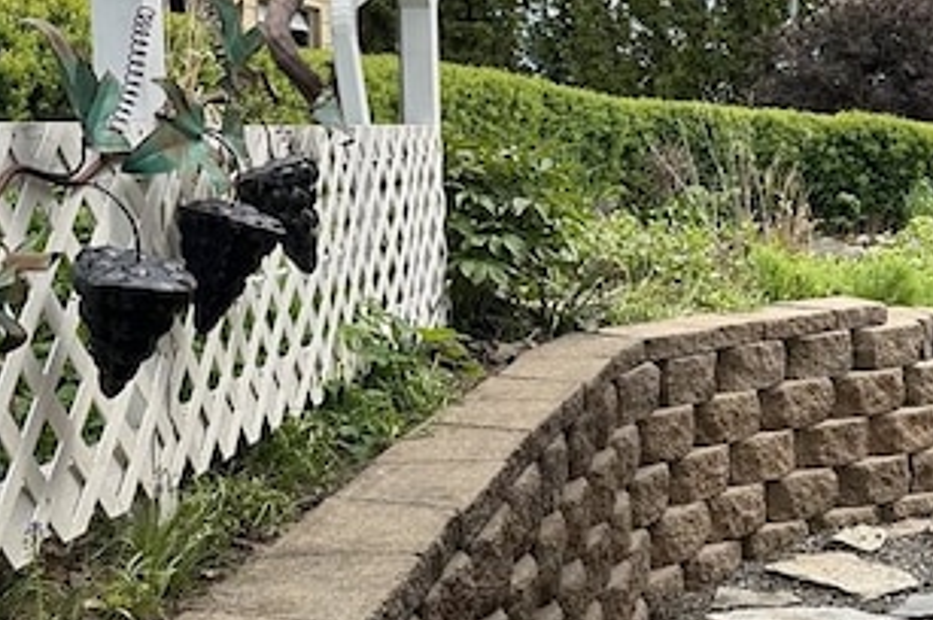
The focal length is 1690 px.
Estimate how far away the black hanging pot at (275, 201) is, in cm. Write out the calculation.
Edge pixels: (303, 156), (303, 274)
Physical size ≈ 22.6 cm
Size in the image = 274 - 156 = 118 px
Depth = focal length * physical size / size in the image = 1690 * 22.6 / 118 = 323.7 cm
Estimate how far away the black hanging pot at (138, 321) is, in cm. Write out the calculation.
Edge pixels: (113, 246), (113, 398)
Physical size ≈ 22.2 cm
Size in the image = 398 - 246 = 152 px
Depth = focal length * physical size / size in the image = 1690 * 22.2 / 152 = 246.8 cm
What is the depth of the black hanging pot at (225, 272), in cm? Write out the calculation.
Edge pixels: (204, 198), (204, 338)
Physical size ≈ 23.6 cm
Size in the image = 338 - 198 = 140 px
Depth = focal length * physical size / size in the image = 1690 * 23.6 / 140 = 284.9 cm
